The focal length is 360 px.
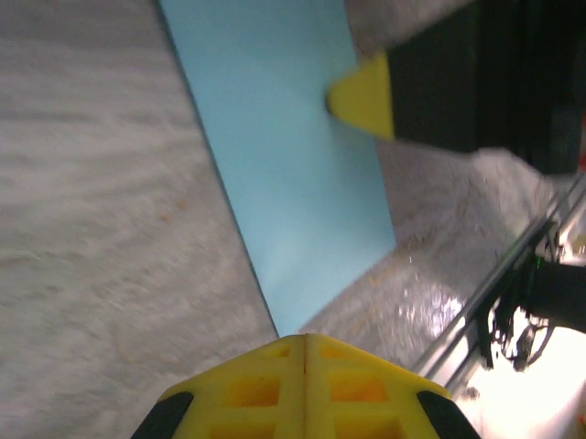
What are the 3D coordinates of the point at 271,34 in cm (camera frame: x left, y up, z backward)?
(1.1, 8.0, -15.3)

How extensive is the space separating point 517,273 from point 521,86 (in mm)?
269

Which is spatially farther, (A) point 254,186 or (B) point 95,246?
(A) point 254,186

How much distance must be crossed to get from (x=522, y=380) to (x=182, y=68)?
1.544ft

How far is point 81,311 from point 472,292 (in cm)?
29.2

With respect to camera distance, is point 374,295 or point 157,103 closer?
point 157,103

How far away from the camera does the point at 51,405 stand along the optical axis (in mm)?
112

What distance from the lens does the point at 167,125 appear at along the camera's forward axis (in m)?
0.128

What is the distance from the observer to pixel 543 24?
12.6 centimetres

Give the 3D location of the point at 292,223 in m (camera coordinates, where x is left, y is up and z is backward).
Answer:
(0.002, -0.002, -0.170)

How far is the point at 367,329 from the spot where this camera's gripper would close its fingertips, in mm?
131

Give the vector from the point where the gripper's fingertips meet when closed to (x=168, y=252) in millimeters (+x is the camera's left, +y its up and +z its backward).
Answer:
(49, 23, -40)

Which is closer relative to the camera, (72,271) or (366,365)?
(366,365)

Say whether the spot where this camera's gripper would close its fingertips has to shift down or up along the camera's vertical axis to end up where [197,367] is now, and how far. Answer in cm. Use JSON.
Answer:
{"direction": "down", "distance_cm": 2.4}

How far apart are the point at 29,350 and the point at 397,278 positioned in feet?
0.623

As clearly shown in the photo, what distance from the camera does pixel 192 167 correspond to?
5.35 inches

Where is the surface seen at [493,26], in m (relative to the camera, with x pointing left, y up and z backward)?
(-0.072, 0.071, -0.131)

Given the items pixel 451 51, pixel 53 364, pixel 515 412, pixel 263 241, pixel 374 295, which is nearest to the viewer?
pixel 53 364

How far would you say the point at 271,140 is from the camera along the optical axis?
15.8 centimetres

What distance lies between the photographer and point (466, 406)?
0.315 m

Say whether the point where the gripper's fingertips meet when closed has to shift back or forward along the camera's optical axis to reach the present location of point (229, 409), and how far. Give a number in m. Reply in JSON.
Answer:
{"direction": "back", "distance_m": 0.034}

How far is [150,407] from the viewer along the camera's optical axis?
133 millimetres

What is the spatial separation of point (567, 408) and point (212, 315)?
0.650 meters

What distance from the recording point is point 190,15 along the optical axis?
5.13 inches

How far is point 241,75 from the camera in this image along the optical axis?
14.6 cm

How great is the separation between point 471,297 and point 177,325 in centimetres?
25.6

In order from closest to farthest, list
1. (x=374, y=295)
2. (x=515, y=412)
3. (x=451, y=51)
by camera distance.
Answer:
(x=451, y=51) → (x=374, y=295) → (x=515, y=412)
